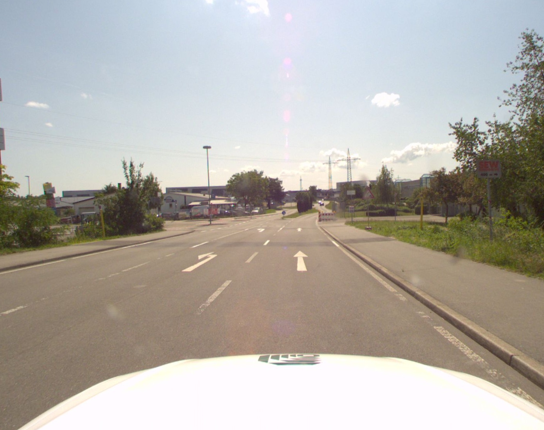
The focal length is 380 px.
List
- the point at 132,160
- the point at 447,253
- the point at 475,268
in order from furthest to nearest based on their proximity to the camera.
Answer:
the point at 132,160 → the point at 447,253 → the point at 475,268

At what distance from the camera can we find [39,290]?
7856 millimetres

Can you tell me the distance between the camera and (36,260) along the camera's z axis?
41.9 feet

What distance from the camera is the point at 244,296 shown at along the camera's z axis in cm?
692

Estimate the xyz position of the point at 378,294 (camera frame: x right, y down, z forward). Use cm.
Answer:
(197, 144, 685)

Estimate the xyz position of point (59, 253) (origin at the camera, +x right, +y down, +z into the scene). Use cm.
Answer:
(-819, 147, 1488)

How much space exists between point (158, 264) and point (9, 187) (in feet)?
28.4

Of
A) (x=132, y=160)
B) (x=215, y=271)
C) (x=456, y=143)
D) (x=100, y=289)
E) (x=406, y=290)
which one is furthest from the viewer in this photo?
(x=132, y=160)

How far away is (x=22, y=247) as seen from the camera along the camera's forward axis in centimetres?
1655

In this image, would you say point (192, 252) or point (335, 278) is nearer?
point (335, 278)

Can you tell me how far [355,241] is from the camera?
17.0 meters

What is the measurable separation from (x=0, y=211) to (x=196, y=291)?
1372cm

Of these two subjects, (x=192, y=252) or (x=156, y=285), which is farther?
(x=192, y=252)

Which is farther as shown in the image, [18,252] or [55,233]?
[55,233]

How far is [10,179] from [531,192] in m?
19.8

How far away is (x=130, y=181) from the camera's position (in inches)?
1087

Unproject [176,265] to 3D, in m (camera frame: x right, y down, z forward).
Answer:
(-2.84, 1.48, 11.39)

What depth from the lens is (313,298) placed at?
22.0 feet

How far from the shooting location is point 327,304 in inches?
243

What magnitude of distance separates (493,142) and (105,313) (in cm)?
1561

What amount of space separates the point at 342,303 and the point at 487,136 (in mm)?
12426

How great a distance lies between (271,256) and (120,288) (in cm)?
609

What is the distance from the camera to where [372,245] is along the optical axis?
14.9 meters
